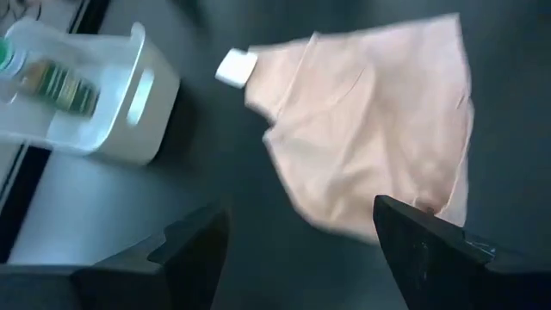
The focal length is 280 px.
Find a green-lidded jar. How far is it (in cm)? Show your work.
Position in the image: (45, 78)
Edges: (37, 97), (53, 61)
Span in pixels = √((53 - 37)² + (97 - 61)²) = 39 px
Physical span ≈ 4.4 cm
Depth = focal length × physical span / span in pixels = 280 × 4.4 / 39 = 31.6 cm
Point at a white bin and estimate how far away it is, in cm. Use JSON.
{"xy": [121, 63], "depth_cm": 36.0}
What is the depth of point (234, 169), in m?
0.31
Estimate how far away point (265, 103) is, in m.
0.31
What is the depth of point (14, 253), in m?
0.34
